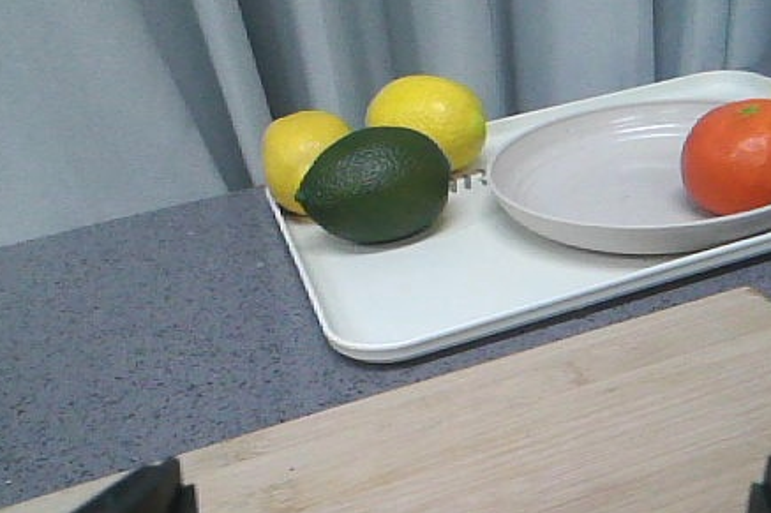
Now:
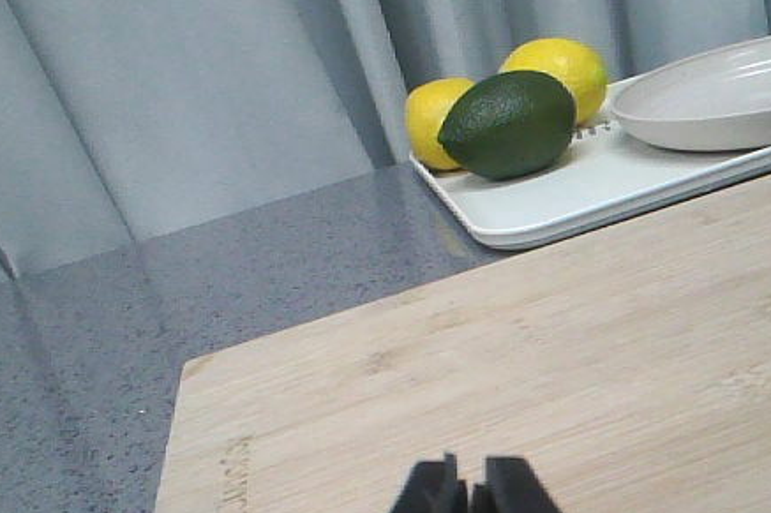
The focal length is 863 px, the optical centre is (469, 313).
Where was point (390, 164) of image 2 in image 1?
[245, 187]
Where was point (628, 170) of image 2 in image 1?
[503, 259]
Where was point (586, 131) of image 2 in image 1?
[461, 181]
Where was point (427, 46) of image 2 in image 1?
[294, 56]
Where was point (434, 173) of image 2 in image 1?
[293, 220]
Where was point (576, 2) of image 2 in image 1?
[460, 25]
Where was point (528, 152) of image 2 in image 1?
[396, 223]
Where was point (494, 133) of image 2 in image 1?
[360, 201]
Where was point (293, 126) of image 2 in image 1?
[132, 139]
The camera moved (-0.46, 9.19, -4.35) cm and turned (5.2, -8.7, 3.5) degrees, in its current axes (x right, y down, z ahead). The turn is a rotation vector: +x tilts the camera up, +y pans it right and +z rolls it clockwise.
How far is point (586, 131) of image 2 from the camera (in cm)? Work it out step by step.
Same point in image 1: (461, 181)
Lens distortion: small
With the camera's turn undone = (461, 181) rotated by (-5.2, 8.7, -3.5) degrees = (587, 256)
Parallax in y = 256 - 131 = 125 px
Pixels from centre = 256 - 313 = -57 px
Depth = (focal length * move down - pixels from centre * move ahead) / parallax = (863 * 9.19 - (-57) * (-4.35)) / 125 = (7930.97 - 247.95) / 125 = 7683.02 / 125 = 61.5 cm
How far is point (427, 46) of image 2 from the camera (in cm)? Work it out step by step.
Same point in image 1: (294, 56)
Lens distortion: small
With the camera's turn undone = (294, 56) rotated by (-5.2, 8.7, -3.5) degrees = (417, 150)
Parallax in y = 150 - 46 = 104 px
Pixels from centre = 150 - 313 = -163 px
Depth = (focal length * move down - pixels from centre * move ahead) / parallax = (863 * 9.19 - (-163) * (-4.35)) / 104 = (7930.97 - 709.05) / 104 = 7221.92 / 104 = 69.4 cm
